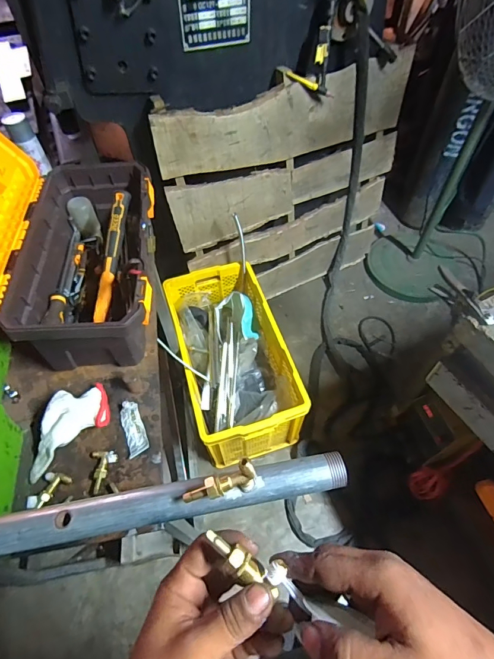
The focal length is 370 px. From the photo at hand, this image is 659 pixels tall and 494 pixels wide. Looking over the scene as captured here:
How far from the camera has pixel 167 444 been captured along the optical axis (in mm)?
1241

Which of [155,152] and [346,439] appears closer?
[155,152]

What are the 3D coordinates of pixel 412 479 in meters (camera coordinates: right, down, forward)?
(0.517, 0.469, 1.163)

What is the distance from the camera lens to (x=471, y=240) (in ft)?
6.247

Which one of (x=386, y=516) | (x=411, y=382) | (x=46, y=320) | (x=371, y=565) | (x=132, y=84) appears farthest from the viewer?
(x=411, y=382)

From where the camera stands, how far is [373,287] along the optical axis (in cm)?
184.4

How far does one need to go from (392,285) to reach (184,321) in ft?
3.521

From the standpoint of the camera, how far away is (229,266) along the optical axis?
1.434m

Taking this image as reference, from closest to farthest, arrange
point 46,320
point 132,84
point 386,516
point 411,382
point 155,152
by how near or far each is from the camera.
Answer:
point 46,320, point 132,84, point 155,152, point 386,516, point 411,382

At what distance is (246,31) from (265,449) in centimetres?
131.3

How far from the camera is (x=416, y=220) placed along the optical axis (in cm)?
201.7

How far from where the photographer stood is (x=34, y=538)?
1.044ft

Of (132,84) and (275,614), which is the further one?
(132,84)

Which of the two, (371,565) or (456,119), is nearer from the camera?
(371,565)

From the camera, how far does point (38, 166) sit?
1.085 m

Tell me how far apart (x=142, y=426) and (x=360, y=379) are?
110.2 cm

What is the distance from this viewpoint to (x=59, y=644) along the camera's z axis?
1036 mm

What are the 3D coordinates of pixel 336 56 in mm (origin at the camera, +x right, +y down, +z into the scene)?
(282, -856, 1167)

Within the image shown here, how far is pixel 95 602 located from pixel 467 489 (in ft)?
3.747

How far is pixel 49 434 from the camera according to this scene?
1.844 ft

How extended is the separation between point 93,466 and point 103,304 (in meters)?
0.273

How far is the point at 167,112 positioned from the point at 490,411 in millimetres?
1122

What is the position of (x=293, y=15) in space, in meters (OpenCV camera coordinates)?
(0.131, -0.892, 1.056)
